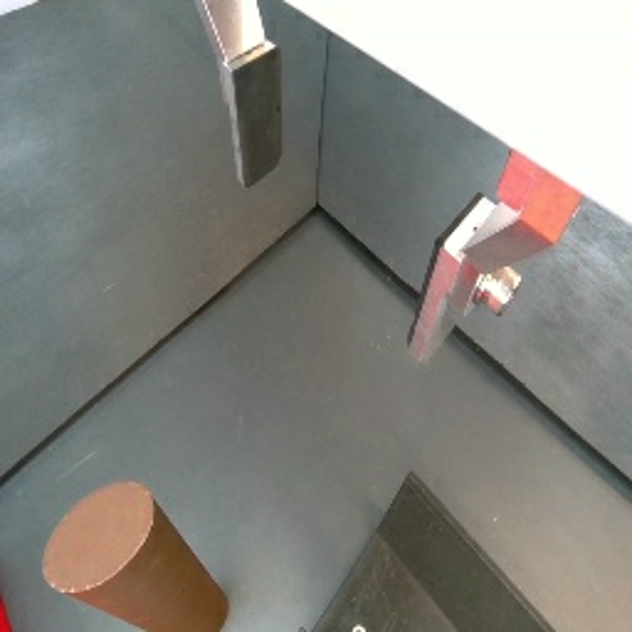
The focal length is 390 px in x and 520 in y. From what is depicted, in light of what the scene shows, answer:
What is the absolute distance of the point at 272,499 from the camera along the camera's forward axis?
278 millimetres

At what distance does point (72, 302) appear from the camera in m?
0.297

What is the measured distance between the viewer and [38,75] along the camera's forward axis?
28.0 centimetres

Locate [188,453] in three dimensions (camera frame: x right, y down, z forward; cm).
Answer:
(-9.2, 7.7, 29.5)

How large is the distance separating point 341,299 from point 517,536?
7.75 inches

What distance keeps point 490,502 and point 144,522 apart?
0.243 meters

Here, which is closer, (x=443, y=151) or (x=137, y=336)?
(x=137, y=336)

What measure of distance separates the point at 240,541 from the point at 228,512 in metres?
0.018

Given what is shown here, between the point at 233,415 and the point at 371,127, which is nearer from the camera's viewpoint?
the point at 233,415

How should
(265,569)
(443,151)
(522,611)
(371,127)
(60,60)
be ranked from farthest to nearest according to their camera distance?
(371,127) > (443,151) > (60,60) > (265,569) > (522,611)

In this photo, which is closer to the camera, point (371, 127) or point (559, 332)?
point (559, 332)

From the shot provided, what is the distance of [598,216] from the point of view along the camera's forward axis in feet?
0.925

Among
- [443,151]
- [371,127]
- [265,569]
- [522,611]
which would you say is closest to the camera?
[522,611]

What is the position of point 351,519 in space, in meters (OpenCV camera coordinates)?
(0.030, 0.106, 0.271)

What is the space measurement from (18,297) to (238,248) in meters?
0.174

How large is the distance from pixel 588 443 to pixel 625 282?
3.74 inches

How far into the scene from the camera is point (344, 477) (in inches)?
11.25

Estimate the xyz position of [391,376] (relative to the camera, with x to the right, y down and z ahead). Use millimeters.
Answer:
(69, 36, 325)

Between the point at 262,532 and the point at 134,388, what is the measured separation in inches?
5.57

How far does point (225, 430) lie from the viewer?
0.303m

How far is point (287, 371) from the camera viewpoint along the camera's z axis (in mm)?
328

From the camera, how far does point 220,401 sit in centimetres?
31.5

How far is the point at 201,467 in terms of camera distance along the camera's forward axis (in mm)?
289
